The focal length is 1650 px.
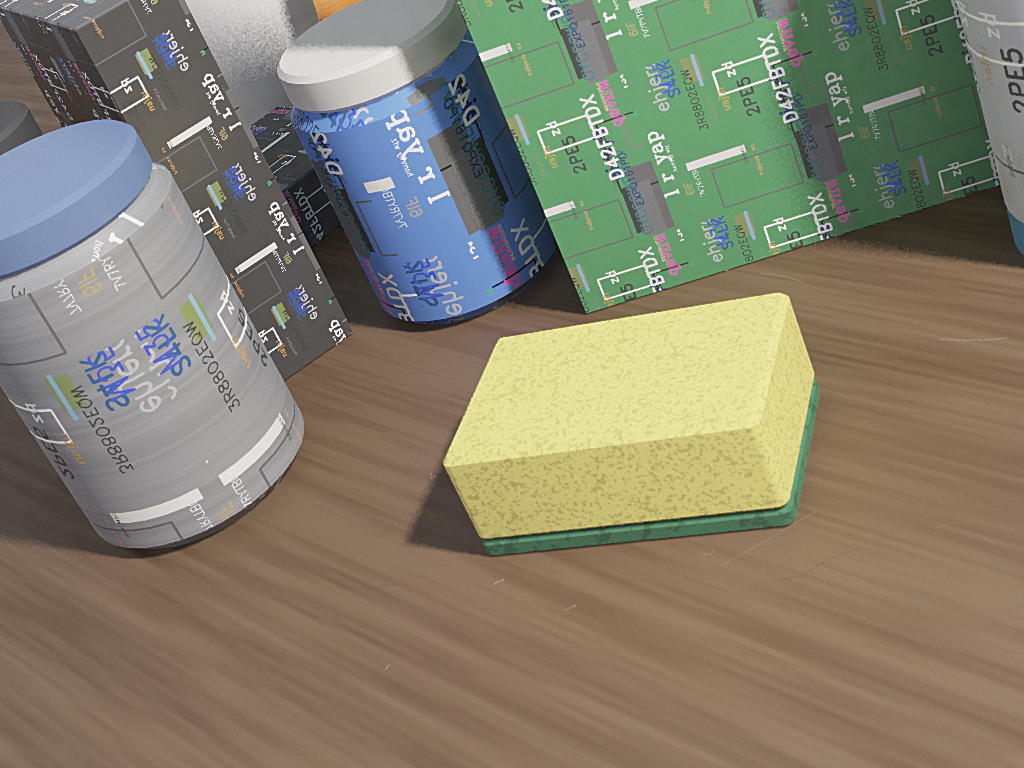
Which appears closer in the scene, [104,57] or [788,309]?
[788,309]

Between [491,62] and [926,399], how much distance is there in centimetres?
17.8

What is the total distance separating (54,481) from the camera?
0.642 metres

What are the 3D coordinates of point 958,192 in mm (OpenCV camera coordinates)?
(153, -65, 565)

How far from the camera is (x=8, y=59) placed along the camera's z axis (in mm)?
1178

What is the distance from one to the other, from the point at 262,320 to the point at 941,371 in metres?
0.260

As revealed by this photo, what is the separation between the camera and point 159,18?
1.875 feet

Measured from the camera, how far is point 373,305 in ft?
2.175

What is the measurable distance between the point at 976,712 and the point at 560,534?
143mm

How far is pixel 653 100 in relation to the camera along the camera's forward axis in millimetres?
549

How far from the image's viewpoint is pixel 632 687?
0.433 metres

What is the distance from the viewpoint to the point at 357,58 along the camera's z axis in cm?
57.3

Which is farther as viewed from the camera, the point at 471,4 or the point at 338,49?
the point at 338,49

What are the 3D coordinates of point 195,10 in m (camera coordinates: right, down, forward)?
(-0.149, -0.176, 0.779)

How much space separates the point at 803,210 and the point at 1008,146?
89 millimetres

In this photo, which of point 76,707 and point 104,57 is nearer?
point 76,707

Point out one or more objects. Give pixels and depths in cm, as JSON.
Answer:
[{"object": "sponge", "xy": [639, 429], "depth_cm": 45.8}]

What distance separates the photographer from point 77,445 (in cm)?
54.3
